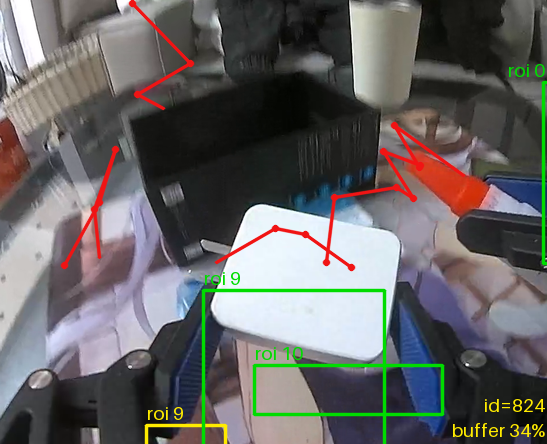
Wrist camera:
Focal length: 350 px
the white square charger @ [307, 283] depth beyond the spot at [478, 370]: 3.8 centimetres.
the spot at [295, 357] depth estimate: 19.2 centimetres.
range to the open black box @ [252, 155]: 21.5 centimetres.
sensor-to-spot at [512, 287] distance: 20.0 centimetres.
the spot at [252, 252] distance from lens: 11.4 centimetres.
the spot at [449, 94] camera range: 42.1 centimetres.
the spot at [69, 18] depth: 104.7 centimetres.
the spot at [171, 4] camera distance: 76.3 centimetres.
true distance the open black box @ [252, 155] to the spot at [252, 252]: 11.3 centimetres.
